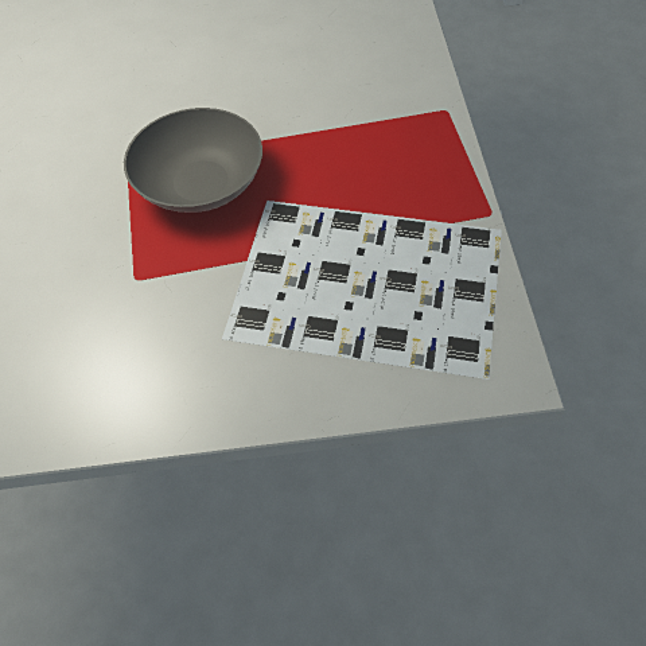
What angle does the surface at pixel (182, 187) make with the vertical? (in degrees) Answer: approximately 90 deg
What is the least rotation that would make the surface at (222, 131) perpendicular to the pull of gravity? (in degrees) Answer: approximately 53 deg
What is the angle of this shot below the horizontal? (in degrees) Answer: approximately 57 deg
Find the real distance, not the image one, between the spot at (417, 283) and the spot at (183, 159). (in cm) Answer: approximately 36.3 cm
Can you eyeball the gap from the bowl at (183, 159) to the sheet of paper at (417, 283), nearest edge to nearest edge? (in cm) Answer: approximately 3.2 cm
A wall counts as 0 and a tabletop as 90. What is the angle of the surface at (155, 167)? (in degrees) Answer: approximately 50 deg
